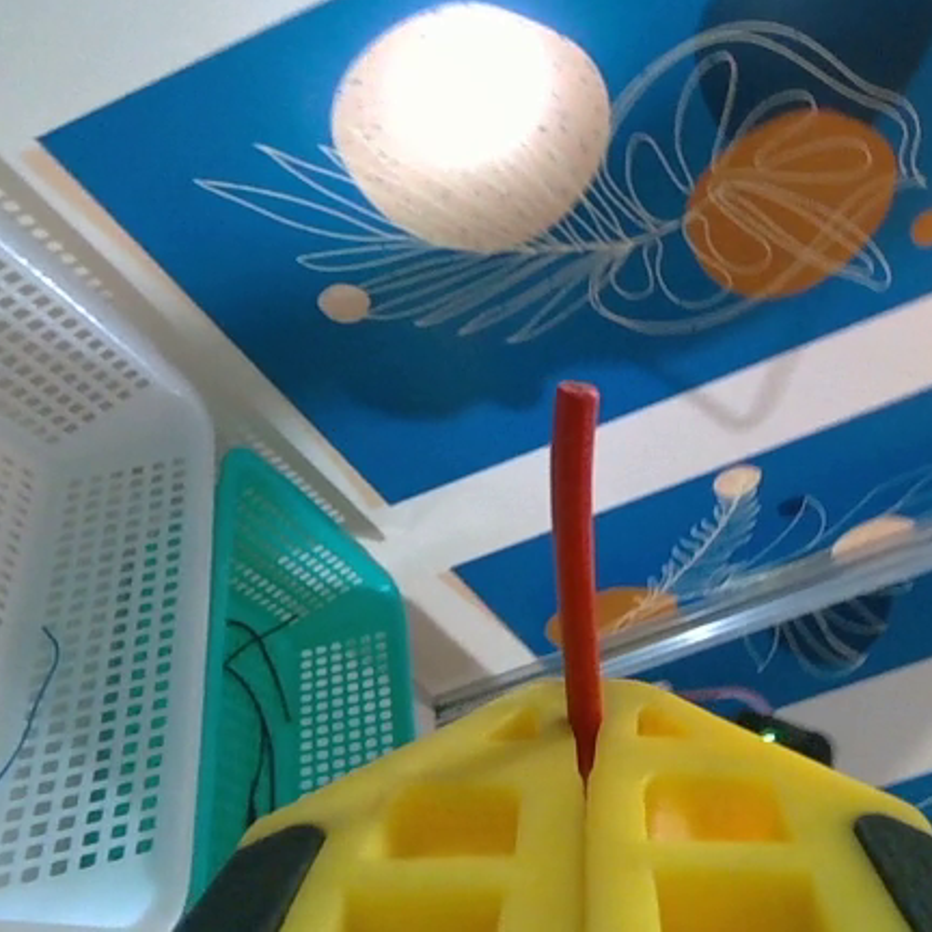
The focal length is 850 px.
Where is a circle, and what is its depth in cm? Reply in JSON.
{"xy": [471, 121], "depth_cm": 52.7}
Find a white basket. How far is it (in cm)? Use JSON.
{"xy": [20, 391], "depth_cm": 52.2}
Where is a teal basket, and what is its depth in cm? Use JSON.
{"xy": [307, 628], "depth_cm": 76.0}
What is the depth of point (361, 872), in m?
0.060
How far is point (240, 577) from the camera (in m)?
0.698
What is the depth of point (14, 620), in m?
0.489
